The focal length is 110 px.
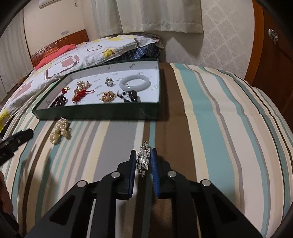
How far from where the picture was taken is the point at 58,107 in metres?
0.17

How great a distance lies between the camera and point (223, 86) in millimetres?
227

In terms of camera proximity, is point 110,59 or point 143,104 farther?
point 110,59

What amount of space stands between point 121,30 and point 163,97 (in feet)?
4.22

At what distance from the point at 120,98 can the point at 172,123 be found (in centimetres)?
11.5

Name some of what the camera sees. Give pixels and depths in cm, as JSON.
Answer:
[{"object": "striped bedspread", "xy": [211, 128], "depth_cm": 15.1}, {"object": "silver rhinestone brooch", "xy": [143, 159], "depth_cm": 12.0}]

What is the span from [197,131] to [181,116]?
0.116 feet

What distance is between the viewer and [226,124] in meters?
0.15

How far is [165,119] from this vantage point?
171 mm

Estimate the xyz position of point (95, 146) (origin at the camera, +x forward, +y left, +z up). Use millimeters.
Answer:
(151, 68, -30)

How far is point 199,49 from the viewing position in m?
0.57

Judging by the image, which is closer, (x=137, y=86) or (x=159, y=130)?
(x=159, y=130)

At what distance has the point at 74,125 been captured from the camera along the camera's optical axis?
0.18 metres

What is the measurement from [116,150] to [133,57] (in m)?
0.78

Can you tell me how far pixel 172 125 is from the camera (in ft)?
0.53

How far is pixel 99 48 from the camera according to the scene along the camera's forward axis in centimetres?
62.6

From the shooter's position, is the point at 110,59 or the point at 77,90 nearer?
the point at 77,90

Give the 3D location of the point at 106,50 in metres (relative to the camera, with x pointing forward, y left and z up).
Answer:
(0.607, 0.250, 0.506)
